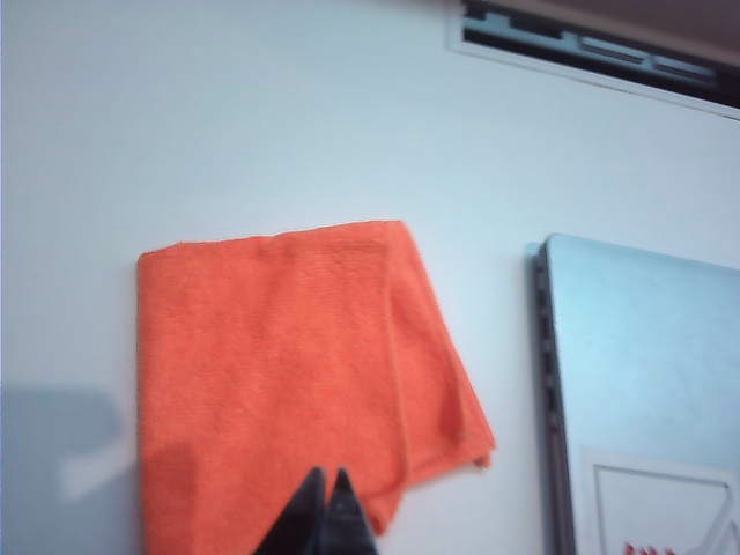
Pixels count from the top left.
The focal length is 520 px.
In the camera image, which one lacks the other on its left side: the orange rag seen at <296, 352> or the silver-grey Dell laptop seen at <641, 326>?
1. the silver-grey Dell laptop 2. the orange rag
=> 2. the orange rag
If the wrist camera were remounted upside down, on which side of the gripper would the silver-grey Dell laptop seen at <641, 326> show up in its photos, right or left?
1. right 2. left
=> 2. left
